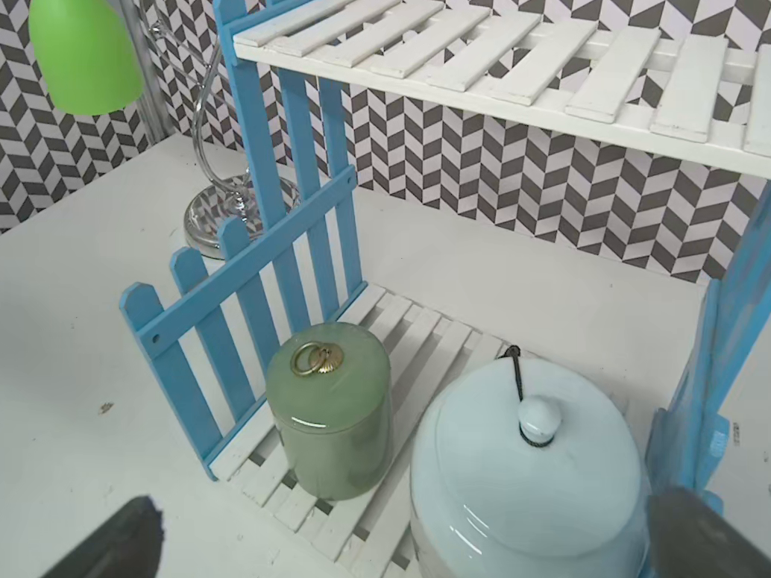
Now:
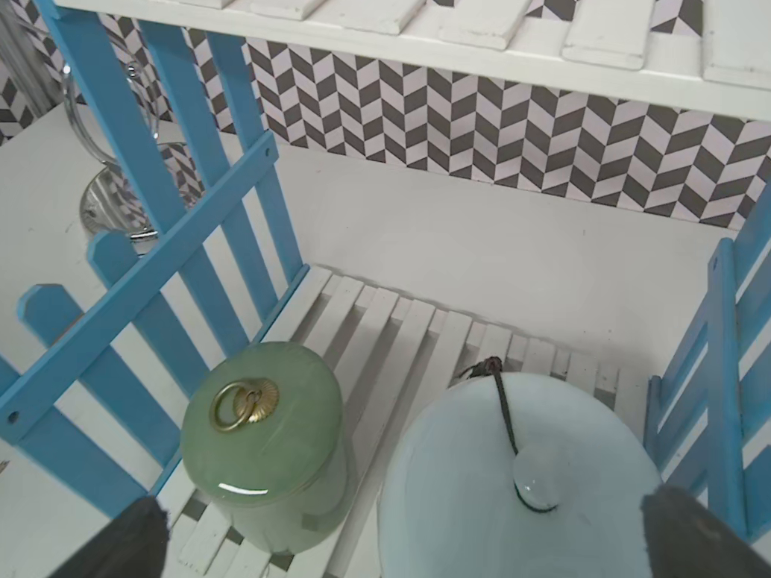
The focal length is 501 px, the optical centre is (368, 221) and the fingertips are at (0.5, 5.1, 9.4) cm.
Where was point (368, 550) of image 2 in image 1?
[397, 504]
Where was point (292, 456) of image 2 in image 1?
[349, 403]
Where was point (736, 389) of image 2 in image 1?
[704, 380]
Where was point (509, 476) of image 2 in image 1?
[515, 416]
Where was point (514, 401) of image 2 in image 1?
[525, 372]
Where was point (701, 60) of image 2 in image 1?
[651, 120]
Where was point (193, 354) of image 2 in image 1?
[272, 331]
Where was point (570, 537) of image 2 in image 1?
[558, 466]
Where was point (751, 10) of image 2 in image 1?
[691, 94]
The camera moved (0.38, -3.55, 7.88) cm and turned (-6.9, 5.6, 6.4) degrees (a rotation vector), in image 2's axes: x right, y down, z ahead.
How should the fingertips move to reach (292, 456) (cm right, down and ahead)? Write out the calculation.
Match in image 1: (349, 403)
Lens distortion: small
Without the rotation = (349, 403) rotated by (6.9, -5.6, -6.4) degrees = (318, 342)
Disparity in y = 342 - 456 = -114 px
Pixels from centre = 342 - 221 = 121 px
Depth = (focal length * move down - pixels from centre * move ahead) / disparity = (501 * (-3.55) - 121 * 7.88) / (-114) = (-1778.55 - 953.48) / (-114) = -2732.03 / (-114) = 24.0 cm
Right of the camera ≈ -3.7 cm
Down from the camera ≈ 10.5 cm
Offset = (right, down, depth) - fingertips = (-3.7, 10.5, 24.0) - (0.5, 5.1, 9.4) = (-4.2, 5.4, 14.6) cm
Is that point where the fingertips would close? no
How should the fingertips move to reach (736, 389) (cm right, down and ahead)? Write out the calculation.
Match in image 1: (704, 380)
Lens distortion: small
Without the rotation = (704, 380) rotated by (6.9, -5.6, -6.4) degrees = (641, 276)
Disparity in y = 276 - 389 = -113 px
Pixels from centre = 276 - 221 = 55 px
Depth = (focal length * move down - pixels from centre * move ahead) / disparity = (501 * (-3.55) - 55 * 7.88) / (-113) = (-1778.55 - 433.4) / (-113) = -2211.95 / (-113) = 19.6 cm
Right of the camera ≈ 14.3 cm
Down from the camera ≈ 6.1 cm
Offset = (right, down, depth) - fingertips = (14.3, 6.1, 19.6) - (0.5, 5.1, 9.4) = (13.8, 1.0, 10.2) cm
Is that point where the fingertips would close? no
